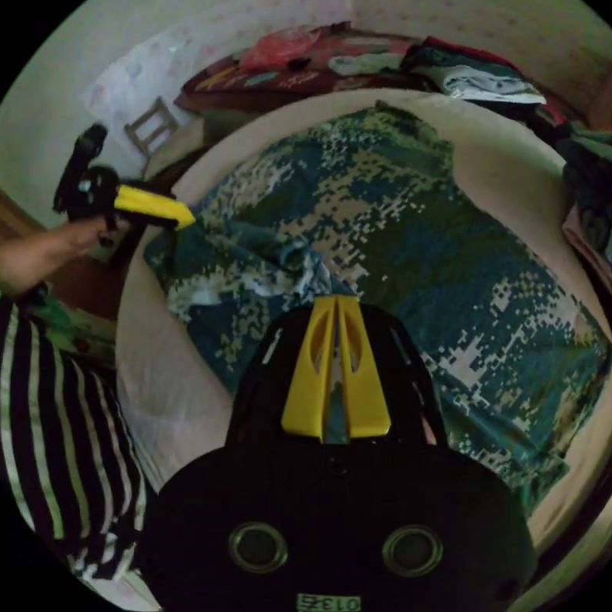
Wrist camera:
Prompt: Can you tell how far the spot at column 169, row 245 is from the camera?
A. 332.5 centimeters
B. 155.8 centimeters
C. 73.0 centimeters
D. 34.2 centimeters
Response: D. 34.2 centimeters

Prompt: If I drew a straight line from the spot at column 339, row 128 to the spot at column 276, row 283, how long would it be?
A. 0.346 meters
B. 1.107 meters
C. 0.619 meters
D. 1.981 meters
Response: A. 0.346 meters

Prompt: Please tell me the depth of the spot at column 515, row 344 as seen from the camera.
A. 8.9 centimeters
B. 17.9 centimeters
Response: B. 17.9 centimeters

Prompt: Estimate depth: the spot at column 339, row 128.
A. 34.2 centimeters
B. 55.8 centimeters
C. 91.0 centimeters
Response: A. 34.2 centimeters

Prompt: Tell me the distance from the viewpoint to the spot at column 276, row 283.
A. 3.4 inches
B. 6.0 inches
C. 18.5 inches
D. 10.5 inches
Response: D. 10.5 inches

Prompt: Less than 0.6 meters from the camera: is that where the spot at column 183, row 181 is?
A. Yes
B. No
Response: A. Yes

